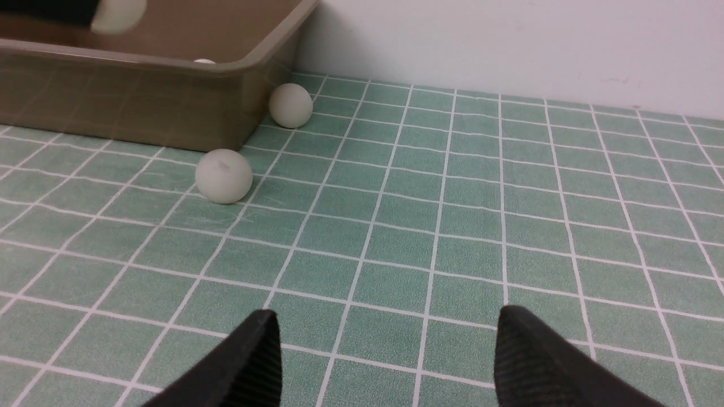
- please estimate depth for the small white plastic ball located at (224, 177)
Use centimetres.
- Roughly 35.6 centimetres.
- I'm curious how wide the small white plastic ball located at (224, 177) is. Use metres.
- Roughly 0.039 metres.
